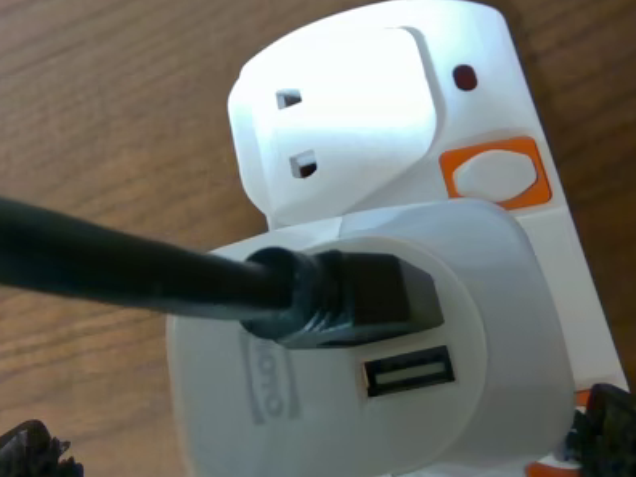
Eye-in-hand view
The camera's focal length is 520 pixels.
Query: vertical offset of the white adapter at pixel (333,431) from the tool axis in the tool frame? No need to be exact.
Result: Should be 14 mm up.
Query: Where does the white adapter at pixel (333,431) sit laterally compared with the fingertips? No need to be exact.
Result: Roughly 6 mm to the right.
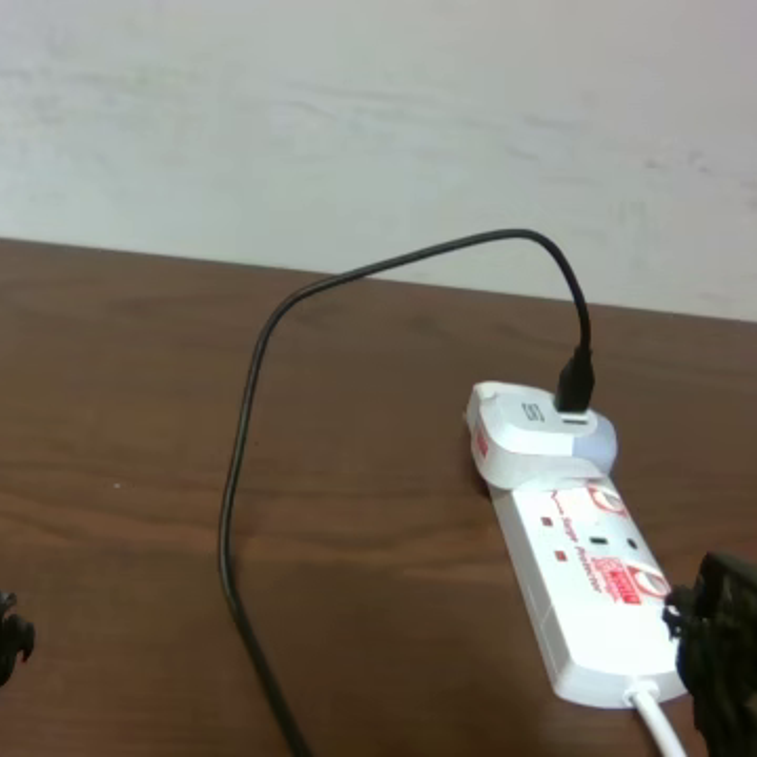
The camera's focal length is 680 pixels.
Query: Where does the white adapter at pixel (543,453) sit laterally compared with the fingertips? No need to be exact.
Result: Roughly 104 mm to the right.
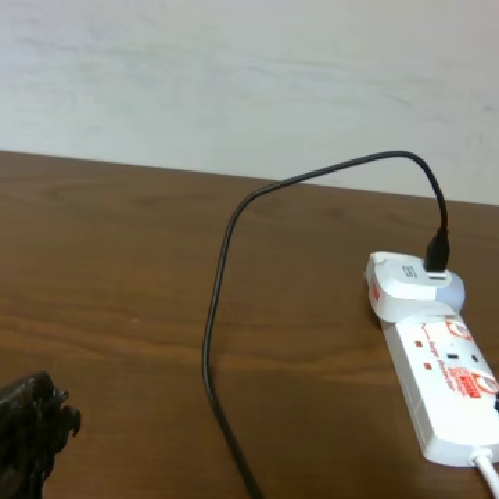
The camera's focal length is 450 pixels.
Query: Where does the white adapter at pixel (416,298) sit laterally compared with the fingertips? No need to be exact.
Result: Roughly 105 mm to the right.
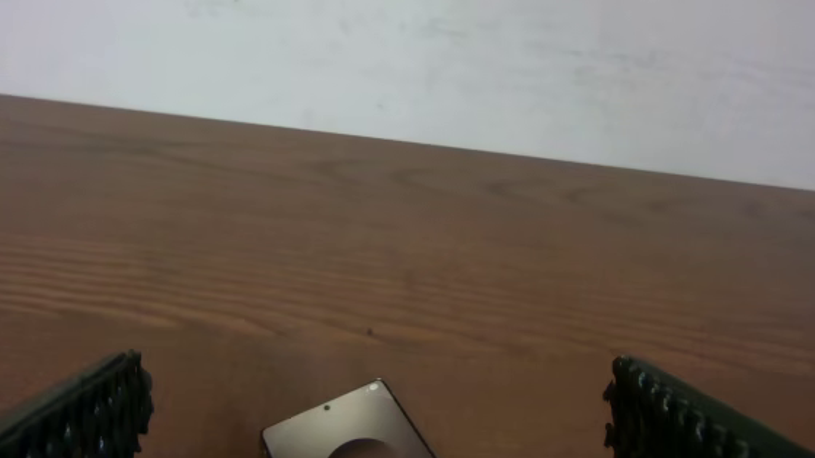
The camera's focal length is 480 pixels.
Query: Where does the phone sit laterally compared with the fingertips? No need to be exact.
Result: Roughly 18 mm to the left.
